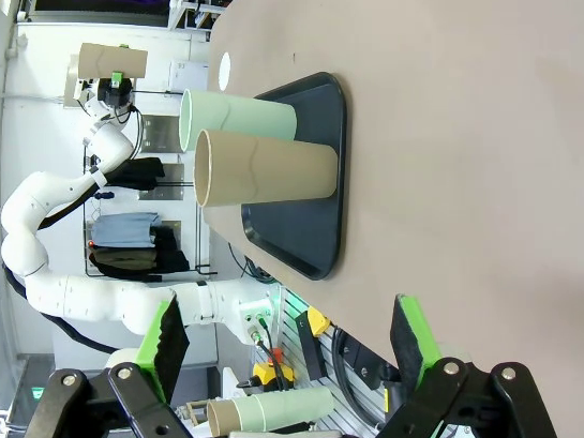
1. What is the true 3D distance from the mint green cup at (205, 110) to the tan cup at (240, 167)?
Roughly 0.136 m in a straight line.
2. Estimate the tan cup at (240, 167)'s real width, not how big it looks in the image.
0.072 m
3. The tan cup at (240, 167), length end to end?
Best guess, 0.167 m.
